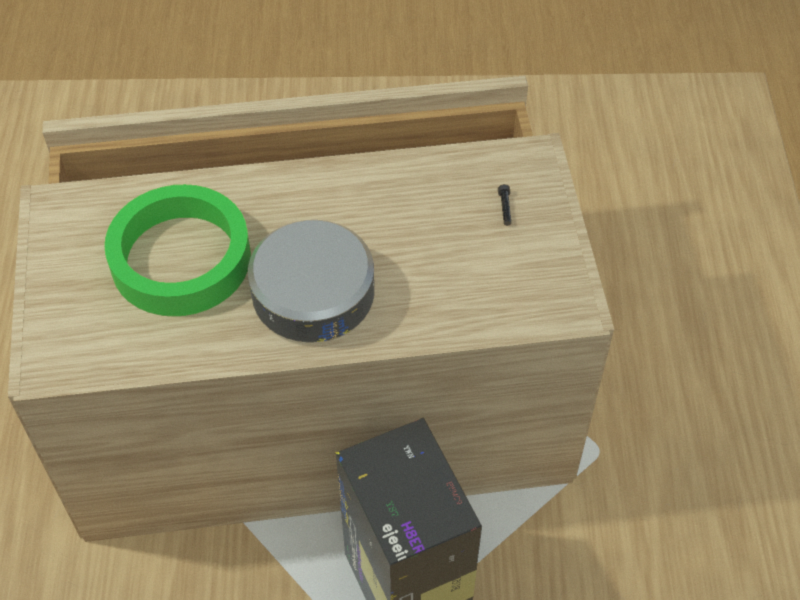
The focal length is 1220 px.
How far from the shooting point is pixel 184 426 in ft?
2.81

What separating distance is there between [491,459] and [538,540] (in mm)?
83

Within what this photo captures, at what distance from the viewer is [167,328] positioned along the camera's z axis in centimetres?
83.4

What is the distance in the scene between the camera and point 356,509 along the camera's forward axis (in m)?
0.84

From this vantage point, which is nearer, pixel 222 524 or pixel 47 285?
pixel 47 285

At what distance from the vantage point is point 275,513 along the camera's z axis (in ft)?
3.23

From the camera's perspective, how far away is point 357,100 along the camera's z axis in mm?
971

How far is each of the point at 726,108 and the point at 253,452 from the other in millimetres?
650

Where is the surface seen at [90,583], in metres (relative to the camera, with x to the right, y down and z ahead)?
(-0.244, 0.223, 0.962)

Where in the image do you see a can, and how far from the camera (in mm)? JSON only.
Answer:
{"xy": [311, 281], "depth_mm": 814}

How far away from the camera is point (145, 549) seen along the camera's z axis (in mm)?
979

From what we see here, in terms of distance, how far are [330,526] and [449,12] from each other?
75.99 inches

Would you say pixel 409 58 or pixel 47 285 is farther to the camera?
pixel 409 58

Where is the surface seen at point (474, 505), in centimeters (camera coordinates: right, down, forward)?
(6.1, 16.8, 100.0)

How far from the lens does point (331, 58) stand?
8.671 ft

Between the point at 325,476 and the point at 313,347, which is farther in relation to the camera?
the point at 325,476

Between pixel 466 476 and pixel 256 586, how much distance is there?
0.19 metres

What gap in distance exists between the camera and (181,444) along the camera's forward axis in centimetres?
87.6
